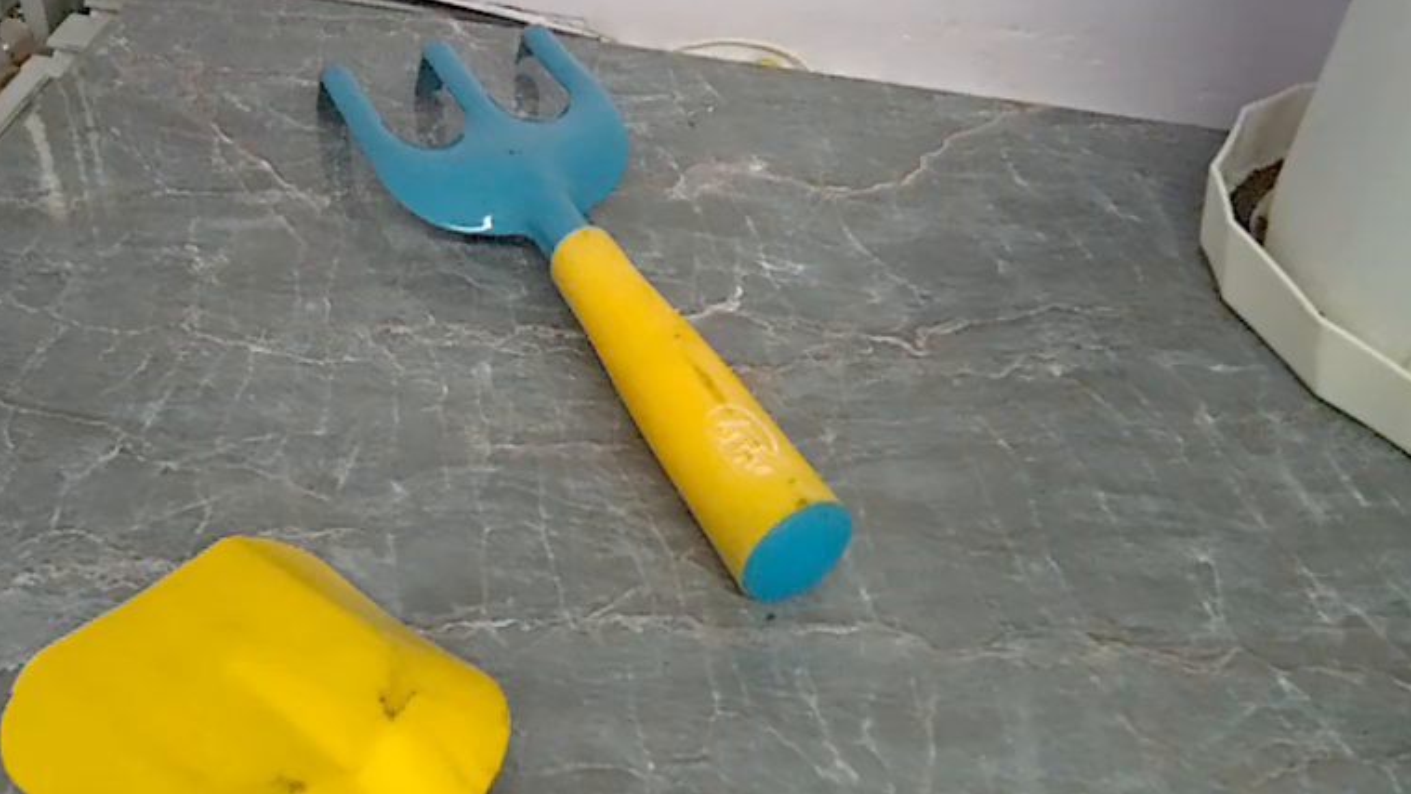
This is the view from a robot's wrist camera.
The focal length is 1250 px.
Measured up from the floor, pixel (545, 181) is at 2 cm.
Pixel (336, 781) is 3 cm above the floor.
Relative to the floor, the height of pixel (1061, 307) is 0 cm.
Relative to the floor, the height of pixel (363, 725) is 3 cm.
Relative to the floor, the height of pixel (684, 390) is 2 cm.
